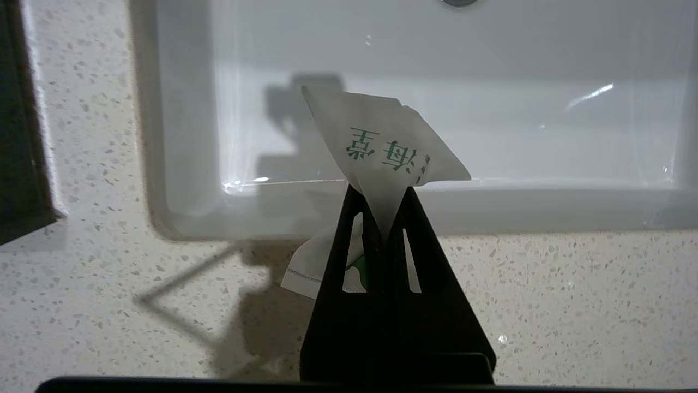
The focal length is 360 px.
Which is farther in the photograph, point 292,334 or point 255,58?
point 255,58

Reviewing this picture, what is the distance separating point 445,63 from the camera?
1.050 feet

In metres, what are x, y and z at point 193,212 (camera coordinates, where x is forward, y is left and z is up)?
(0.245, 0.108, -0.007)

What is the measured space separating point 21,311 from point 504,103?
399mm

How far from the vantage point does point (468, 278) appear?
232mm

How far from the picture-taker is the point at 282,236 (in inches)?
8.91

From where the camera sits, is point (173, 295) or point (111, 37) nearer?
point (111, 37)

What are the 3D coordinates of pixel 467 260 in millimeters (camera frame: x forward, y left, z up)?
(232, -77, -38)

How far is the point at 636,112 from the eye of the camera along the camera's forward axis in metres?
0.349

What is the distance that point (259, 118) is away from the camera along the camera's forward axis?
1.002ft

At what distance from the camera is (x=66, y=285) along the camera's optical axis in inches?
8.34

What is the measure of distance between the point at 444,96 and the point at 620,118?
184 mm

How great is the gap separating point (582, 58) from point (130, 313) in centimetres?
42.5

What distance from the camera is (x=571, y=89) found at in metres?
0.338

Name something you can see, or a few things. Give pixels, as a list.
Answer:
- small white sachet (382, 148)

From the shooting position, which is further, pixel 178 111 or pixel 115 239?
pixel 178 111

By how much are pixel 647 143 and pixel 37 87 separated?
50.0cm

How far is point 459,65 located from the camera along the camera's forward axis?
0.322 metres
